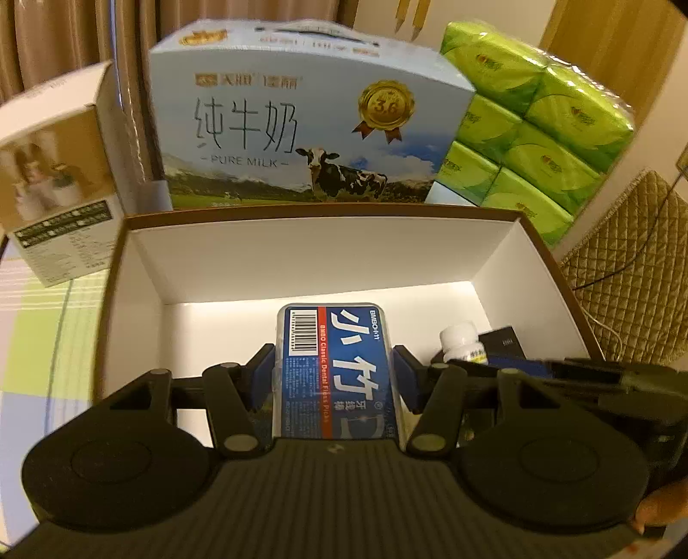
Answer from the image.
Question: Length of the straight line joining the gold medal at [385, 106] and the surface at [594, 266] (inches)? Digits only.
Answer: 30.3

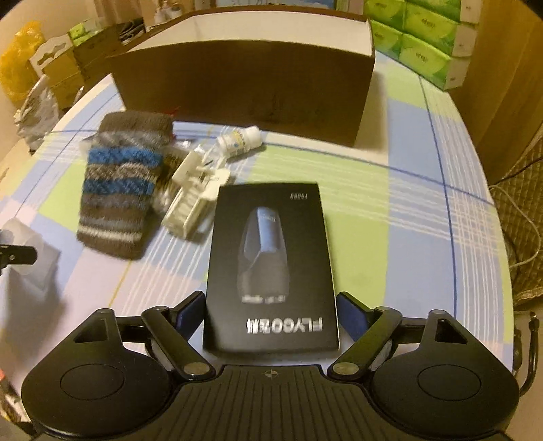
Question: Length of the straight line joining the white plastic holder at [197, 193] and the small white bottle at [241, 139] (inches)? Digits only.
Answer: 3.5

